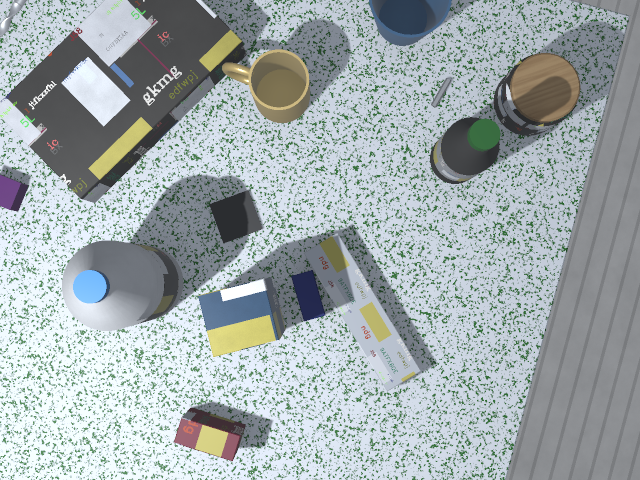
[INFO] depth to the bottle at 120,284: 1.0 metres
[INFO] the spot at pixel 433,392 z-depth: 1.3 metres
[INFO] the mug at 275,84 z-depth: 1.3 metres
